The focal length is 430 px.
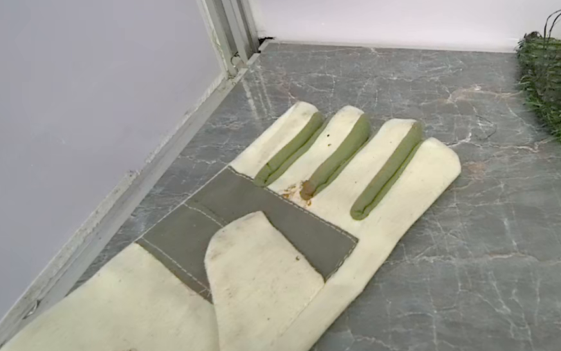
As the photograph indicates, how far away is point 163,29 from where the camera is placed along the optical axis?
1.447 feet

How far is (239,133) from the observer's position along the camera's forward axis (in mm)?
366

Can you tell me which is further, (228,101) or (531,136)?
(228,101)

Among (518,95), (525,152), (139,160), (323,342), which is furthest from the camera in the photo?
(139,160)

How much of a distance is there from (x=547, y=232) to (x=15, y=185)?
0.333 metres

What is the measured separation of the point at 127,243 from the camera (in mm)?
306

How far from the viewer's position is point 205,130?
1.258ft

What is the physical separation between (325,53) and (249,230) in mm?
223

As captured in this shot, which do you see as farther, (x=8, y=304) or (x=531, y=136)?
(x=8, y=304)

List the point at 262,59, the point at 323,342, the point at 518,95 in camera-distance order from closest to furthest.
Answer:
the point at 323,342 < the point at 518,95 < the point at 262,59

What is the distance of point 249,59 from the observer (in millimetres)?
499

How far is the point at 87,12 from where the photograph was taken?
37.8cm

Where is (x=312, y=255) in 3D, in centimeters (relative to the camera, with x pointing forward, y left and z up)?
(25.1, -2.0, -4.2)

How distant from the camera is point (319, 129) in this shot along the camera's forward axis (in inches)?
13.12

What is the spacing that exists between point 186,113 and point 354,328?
0.300 m

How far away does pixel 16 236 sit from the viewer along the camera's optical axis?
334mm

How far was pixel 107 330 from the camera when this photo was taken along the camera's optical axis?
25.7cm

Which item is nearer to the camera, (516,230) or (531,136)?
(516,230)

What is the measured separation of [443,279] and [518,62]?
0.215 metres

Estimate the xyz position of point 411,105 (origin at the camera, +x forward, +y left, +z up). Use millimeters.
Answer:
(338, -107, 54)

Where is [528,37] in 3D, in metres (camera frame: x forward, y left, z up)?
(0.337, -0.215, 0.115)

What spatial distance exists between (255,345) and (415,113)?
202mm

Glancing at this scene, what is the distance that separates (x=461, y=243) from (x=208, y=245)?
0.488 feet
